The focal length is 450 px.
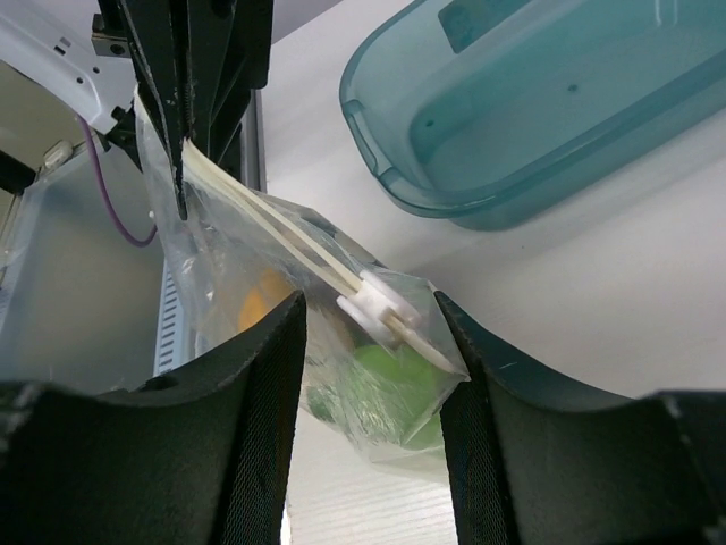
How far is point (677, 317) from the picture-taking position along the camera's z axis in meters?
0.28

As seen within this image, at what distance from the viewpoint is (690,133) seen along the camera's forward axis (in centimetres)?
32.8

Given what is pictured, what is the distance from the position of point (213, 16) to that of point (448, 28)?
1.082 feet

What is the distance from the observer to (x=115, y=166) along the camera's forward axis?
742 millimetres

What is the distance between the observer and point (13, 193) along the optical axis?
2.930ft

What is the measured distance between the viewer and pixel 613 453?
0.143 ft

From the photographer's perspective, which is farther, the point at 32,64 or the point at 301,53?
the point at 301,53

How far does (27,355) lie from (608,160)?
733mm

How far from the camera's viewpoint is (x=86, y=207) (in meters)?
0.73

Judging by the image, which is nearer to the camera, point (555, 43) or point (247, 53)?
point (247, 53)

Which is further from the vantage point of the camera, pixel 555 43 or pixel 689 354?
pixel 555 43

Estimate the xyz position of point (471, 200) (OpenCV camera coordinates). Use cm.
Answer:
(6.7, -4.9, 29.0)

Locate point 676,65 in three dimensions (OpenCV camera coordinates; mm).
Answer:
(252, -171, 359)

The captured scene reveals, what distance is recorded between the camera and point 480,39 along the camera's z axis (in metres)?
0.44

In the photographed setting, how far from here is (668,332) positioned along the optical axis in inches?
10.97

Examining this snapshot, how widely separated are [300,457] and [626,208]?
0.32 meters

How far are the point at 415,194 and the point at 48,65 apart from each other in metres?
0.36
